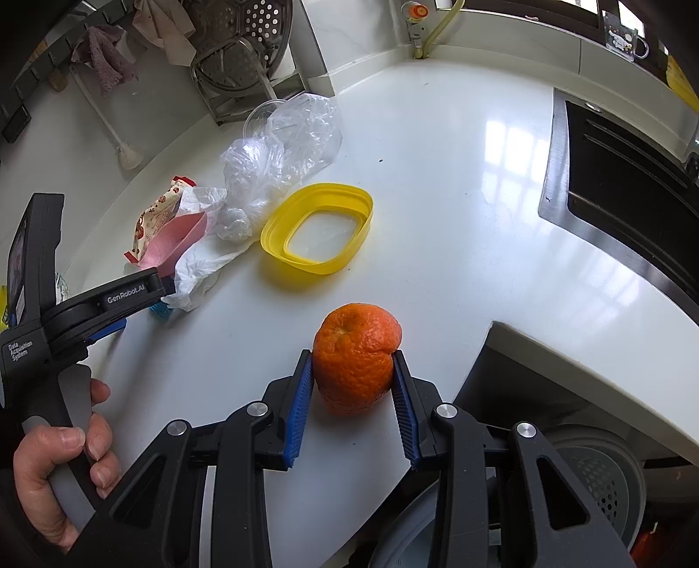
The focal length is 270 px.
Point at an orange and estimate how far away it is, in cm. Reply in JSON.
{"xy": [355, 342], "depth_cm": 10.4}
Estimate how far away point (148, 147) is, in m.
0.35
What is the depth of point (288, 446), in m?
0.07
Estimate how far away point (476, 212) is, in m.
0.17
